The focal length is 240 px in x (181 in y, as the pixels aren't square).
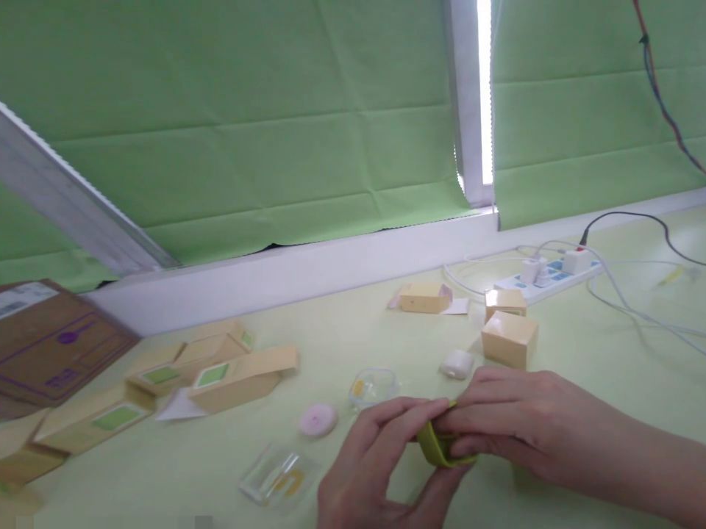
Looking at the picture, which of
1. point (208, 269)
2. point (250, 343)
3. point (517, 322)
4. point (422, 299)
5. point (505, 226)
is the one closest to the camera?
point (517, 322)

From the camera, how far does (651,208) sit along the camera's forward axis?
501 millimetres

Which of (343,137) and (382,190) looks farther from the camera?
(382,190)

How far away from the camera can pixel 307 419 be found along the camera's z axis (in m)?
0.249

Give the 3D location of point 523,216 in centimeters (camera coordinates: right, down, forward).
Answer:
(40.6, -15.5, 50.2)

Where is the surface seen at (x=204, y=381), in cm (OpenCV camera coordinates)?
(-17.4, 19.0, 34.1)

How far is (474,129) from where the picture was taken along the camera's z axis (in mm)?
482

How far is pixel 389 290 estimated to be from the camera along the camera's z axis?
1.701ft

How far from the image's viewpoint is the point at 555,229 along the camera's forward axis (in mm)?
535

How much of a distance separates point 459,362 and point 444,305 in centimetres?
14.9

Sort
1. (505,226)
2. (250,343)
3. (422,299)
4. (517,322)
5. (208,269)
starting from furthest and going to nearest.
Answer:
1. (208,269)
2. (505,226)
3. (250,343)
4. (422,299)
5. (517,322)

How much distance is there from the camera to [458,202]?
0.562 meters

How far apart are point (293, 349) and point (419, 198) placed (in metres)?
0.500

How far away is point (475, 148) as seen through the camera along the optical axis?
50.4 centimetres

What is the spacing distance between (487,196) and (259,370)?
0.651 metres

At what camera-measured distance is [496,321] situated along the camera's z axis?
255 mm

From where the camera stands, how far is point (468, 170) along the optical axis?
0.529 meters

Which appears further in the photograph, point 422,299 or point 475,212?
point 475,212

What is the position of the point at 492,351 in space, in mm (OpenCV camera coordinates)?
(165, 139, 255)

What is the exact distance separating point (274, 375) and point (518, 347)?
0.311 m

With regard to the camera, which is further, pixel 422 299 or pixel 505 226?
pixel 505 226

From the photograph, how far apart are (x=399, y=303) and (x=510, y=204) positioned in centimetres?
39.9

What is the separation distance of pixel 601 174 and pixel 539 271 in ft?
1.537
